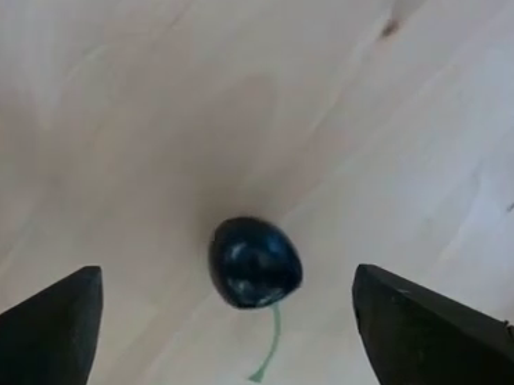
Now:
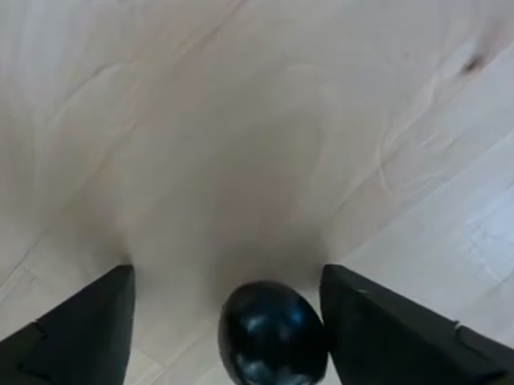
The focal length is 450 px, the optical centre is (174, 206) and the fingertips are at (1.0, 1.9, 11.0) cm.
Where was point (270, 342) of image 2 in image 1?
[247, 262]
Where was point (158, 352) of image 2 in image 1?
[152, 295]
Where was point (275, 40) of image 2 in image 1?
[227, 22]
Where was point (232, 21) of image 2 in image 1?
[191, 8]
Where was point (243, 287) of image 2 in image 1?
[224, 223]
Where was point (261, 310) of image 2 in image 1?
[241, 239]
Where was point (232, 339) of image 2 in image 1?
[220, 266]
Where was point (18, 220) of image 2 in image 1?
[24, 186]
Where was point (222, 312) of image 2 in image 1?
[208, 246]
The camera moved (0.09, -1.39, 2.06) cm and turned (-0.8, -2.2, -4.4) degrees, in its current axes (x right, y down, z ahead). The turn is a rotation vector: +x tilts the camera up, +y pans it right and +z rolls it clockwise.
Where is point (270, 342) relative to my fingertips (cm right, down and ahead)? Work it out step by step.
Match in image 1: (247, 262)
Lens distortion: small
Corrected for the turn = (247, 262) rotated by (0.8, 2.2, 4.4) degrees = (260, 262)
Parallax in y = 262 - 342 = -80 px
Pixels from centre = 262 - 206 = 56 px
Depth = (focal length * move down - pixels from centre * move ahead) / parallax = (450 * (-1.39) - 56 * 2.06) / (-80) = (-625.5 - 115.36) / (-80) = -740.86 / (-80) = 9.3 cm
Right of the camera = (x - centre x) * depth / focal length = (270 - 174) * 9.3 / 450 = 2.0 cm
Down from the camera = (y - centre y) * depth / focal length = (342 - 206) * 9.3 / 450 = 2.8 cm
Offset = (right, down, depth) - fingertips = (2.0, 2.8, 9.3) - (1.0, 1.9, 11.0) = (1.0, 0.9, -1.7) cm
Between the fingers? yes
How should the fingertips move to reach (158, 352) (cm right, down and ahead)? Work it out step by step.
Match in image 1: (152, 295)
Lens distortion: small
Corrected for the turn = (152, 295) rotated by (0.8, 2.2, 4.4) degrees = (163, 287)
Parallax in y = 287 - 352 = -65 px
Pixels from centre = 287 - 206 = 81 px
Depth = (focal length * move down - pixels from centre * move ahead) / parallax = (450 * (-1.39) - 81 * 2.06) / (-65) = (-625.5 - 166.86) / (-65) = -792.36 / (-65) = 12.2 cm
Right of the camera = (x - centre x) * depth / focal length = (158 - 174) * 12.2 / 450 = -0.4 cm
Down from the camera = (y - centre y) * depth / focal length = (352 - 206) * 12.2 / 450 = 4.0 cm
Offset = (right, down, depth) - fingertips = (-0.4, 4.0, 12.2) - (1.0, 1.9, 11.0) = (-1.4, 2.1, 1.2) cm
Between the fingers? no
